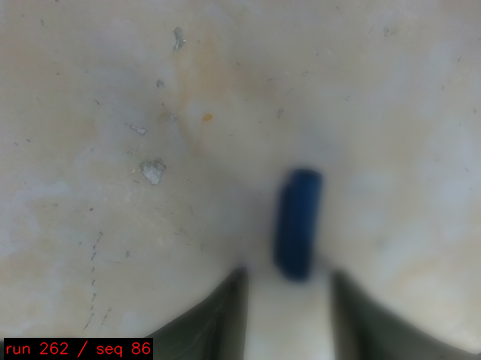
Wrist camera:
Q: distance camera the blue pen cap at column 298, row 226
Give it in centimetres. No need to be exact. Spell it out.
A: thirteen centimetres
